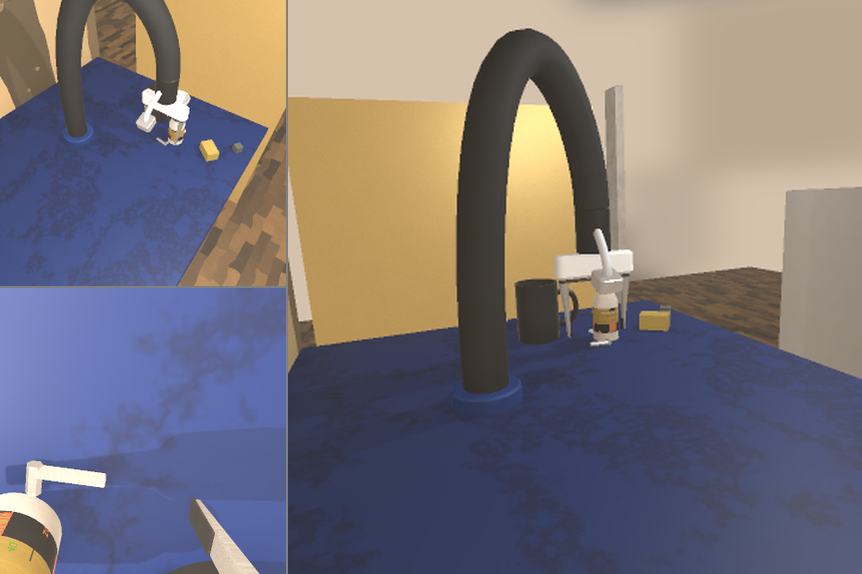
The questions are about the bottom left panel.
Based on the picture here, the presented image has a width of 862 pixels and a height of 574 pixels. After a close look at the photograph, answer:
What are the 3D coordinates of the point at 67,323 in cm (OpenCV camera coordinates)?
(-3.1, -4.3, 9.7)

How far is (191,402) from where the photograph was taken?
11.6 centimetres

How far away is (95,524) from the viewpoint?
129 millimetres

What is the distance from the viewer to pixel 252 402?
0.12 meters

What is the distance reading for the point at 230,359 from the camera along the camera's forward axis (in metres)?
0.11

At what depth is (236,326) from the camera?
0.359 ft

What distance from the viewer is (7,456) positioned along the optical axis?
0.11 meters

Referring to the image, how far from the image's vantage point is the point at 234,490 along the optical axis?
135mm

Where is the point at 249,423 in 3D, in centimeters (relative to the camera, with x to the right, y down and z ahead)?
(4.6, -0.3, 12.4)

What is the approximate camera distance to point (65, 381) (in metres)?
0.10

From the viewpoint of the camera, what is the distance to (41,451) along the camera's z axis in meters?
0.11
